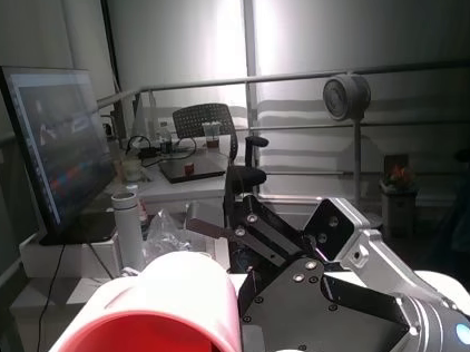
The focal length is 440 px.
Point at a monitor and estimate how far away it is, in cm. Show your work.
Pixel: (50, 104)
Opposite edges: (40, 68), (84, 206)
Span in pixels = √((84 − 40)² + (206 − 68)²) = 145 px
Real span ≈ 36.3 cm
Depth = focal length × real span ÷ span in pixels = 440 × 36.3 ÷ 145 = 110.2 cm
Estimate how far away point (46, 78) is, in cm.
110.2
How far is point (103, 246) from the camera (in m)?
1.170
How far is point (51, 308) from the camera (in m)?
1.093
